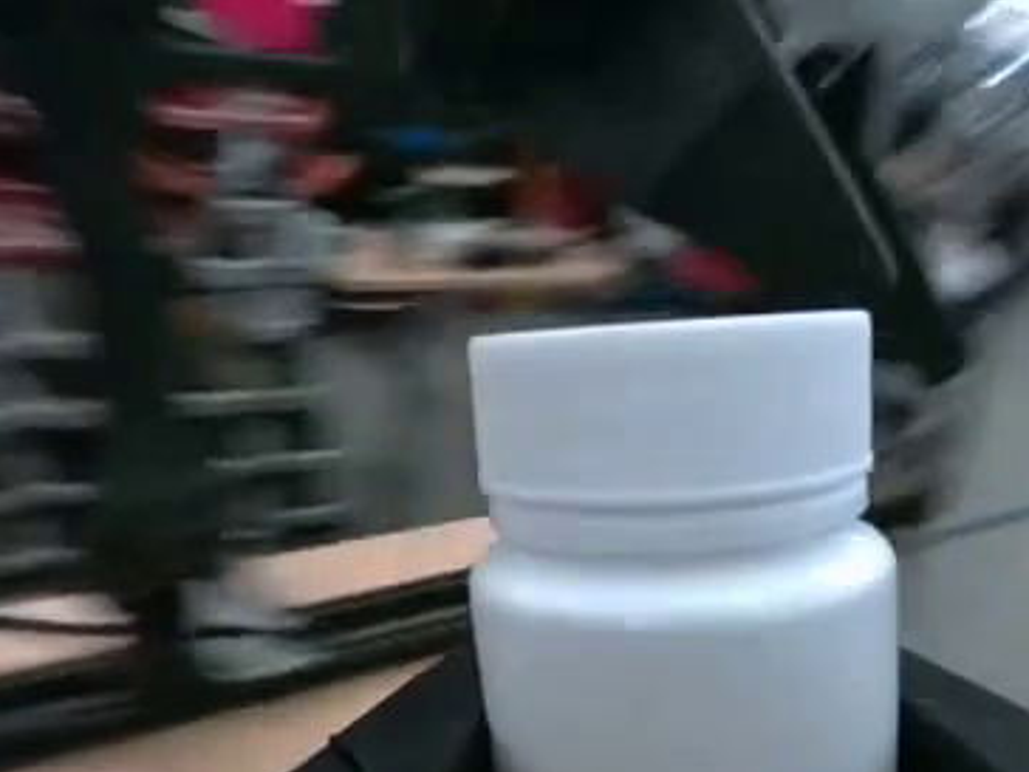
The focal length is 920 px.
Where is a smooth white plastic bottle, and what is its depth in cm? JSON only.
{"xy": [682, 581], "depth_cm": 7.7}
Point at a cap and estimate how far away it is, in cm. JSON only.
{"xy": [696, 411], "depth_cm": 7.4}
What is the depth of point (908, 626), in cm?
242.0
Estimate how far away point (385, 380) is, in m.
3.390
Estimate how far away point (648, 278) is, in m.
2.306
